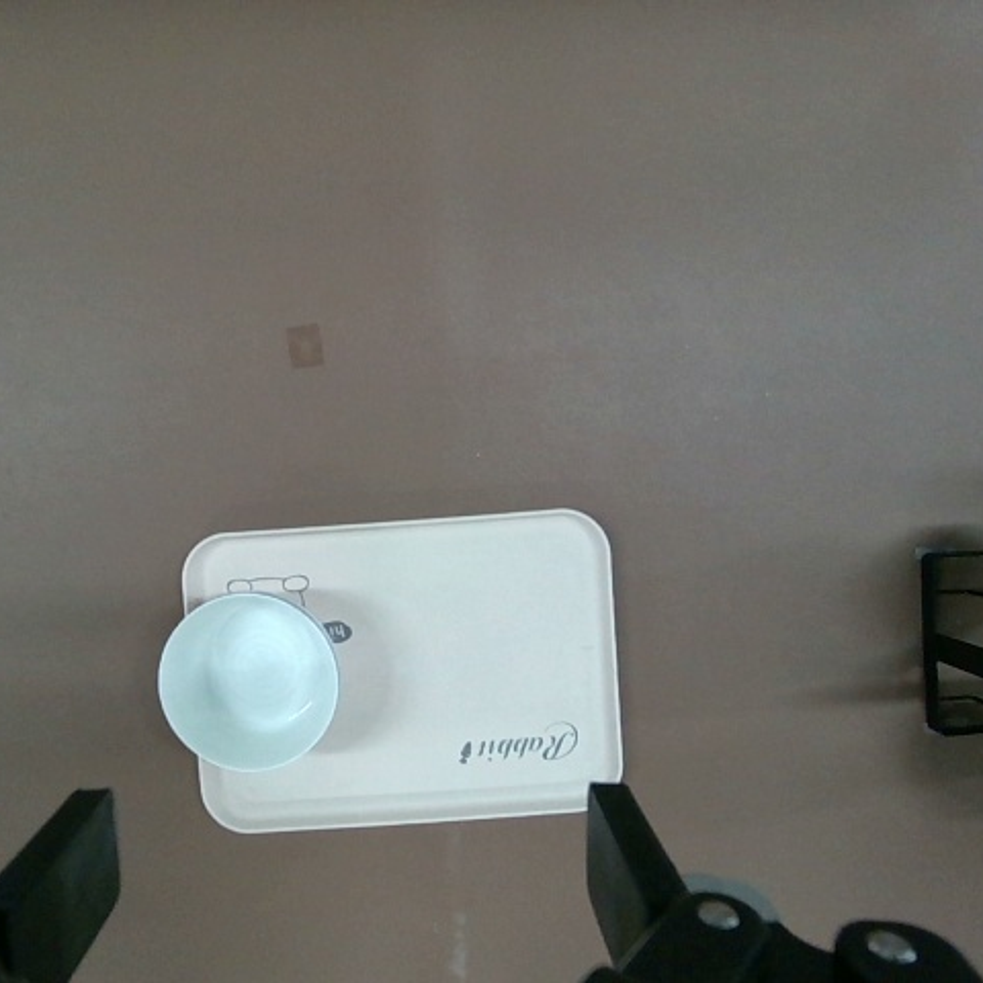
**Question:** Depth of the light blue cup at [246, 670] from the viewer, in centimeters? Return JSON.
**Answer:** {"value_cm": 56.3}

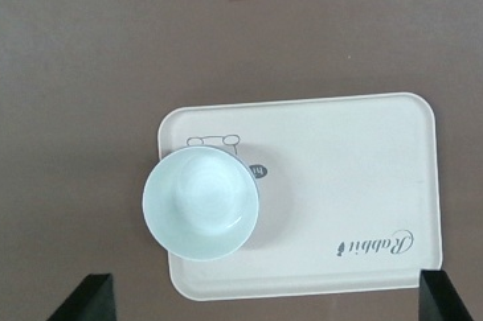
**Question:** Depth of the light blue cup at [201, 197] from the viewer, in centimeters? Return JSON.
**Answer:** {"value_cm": 56.3}

